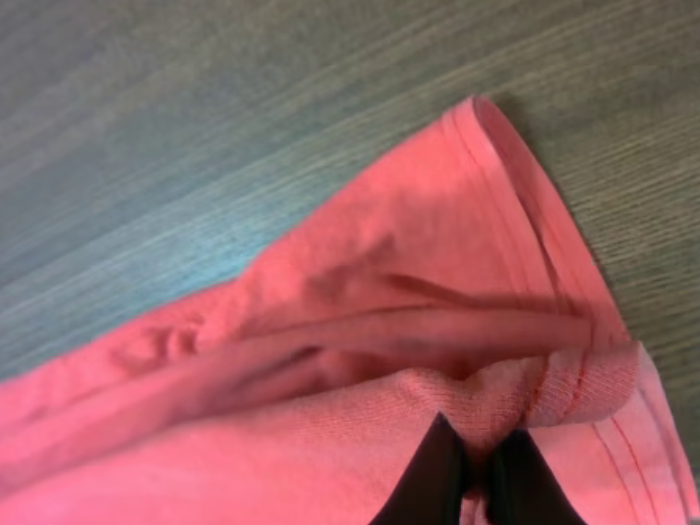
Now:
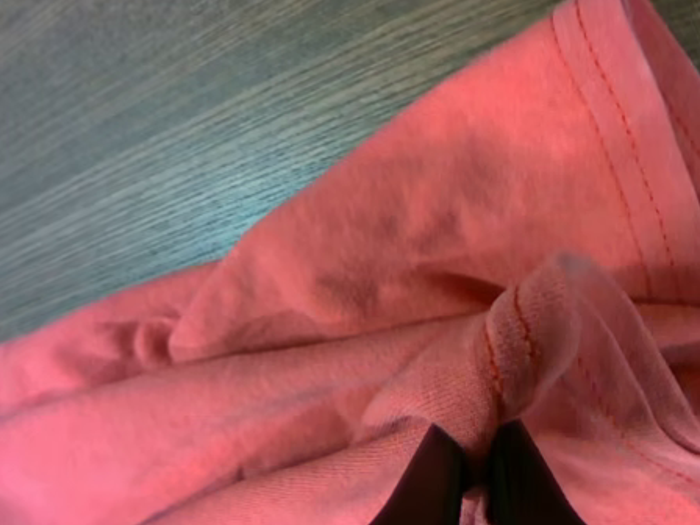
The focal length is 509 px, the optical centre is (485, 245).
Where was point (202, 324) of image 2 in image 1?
[223, 321]
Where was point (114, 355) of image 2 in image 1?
[151, 354]
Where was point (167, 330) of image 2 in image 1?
[193, 332]
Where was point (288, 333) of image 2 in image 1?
[286, 320]
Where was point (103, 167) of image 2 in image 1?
[148, 218]
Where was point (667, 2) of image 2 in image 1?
[512, 104]
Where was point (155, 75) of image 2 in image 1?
[191, 153]
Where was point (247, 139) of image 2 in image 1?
[257, 194]
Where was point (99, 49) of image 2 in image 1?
[149, 136]
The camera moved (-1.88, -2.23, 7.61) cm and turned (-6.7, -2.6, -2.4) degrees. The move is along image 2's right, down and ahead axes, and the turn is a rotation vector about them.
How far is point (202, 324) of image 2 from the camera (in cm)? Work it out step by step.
Match in image 1: (223, 321)
Lens distortion: small
Without the rotation = (223, 321) rotated by (6.7, 2.6, 2.4) degrees = (252, 250)
Disparity in y = 250 − 324 = -74 px
Pixels from centre = 250 − 245 = 5 px
Depth = (focal length × move down − pixels from centre × move ahead) ÷ disparity = (509 × (-2.23) − 5 × 7.61) ÷ (-74) = (-1135.07 − 38.05) ÷ (-74) = -1173.12 ÷ (-74) = 15.9 cm
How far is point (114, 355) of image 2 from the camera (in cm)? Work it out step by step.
Match in image 1: (151, 354)
Lens distortion: small
Without the rotation = (151, 354) rotated by (6.7, 2.6, 2.4) degrees = (185, 278)
Disparity in y = 278 − 355 = -77 px
Pixels from centre = 278 − 245 = 33 px
Depth = (focal length × move down − pixels from centre × move ahead) ÷ disparity = (509 × (-2.23) − 33 × 7.61) ÷ (-77) = (-1135.07 − 251.13) ÷ (-77) = -1386.2 ÷ (-77) = 18.0 cm
